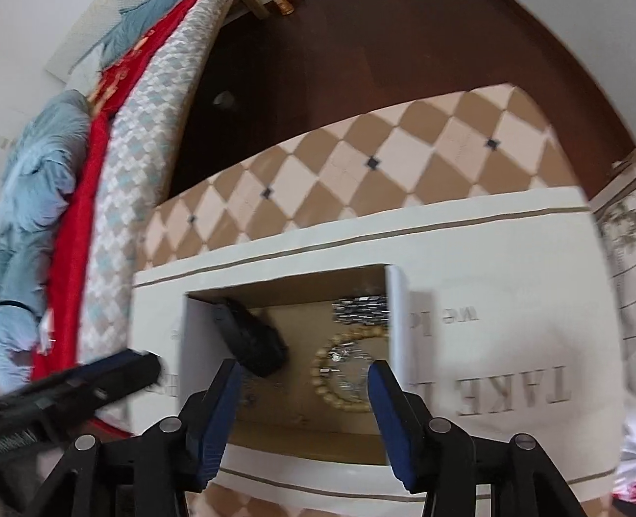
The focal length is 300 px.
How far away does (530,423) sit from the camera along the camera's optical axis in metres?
0.160

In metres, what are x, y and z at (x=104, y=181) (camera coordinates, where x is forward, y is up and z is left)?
(0.524, 0.183, 0.460)

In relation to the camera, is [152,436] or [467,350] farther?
[467,350]

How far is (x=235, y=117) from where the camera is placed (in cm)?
117.4

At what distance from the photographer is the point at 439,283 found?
226 millimetres

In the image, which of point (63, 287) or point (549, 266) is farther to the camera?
point (63, 287)

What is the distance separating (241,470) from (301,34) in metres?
1.662

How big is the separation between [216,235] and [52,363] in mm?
480

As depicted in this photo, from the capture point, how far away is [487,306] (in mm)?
205

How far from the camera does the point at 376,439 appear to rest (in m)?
0.196

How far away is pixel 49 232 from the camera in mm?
563

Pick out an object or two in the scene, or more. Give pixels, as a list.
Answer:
- bracelet (346, 372)

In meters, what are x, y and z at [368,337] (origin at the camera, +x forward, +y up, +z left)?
(0.235, -0.063, -0.041)

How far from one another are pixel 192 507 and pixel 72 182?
724mm

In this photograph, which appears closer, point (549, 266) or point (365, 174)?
point (549, 266)

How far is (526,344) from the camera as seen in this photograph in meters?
0.182

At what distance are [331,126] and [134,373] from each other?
30.6 centimetres

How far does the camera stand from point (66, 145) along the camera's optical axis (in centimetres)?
51.2
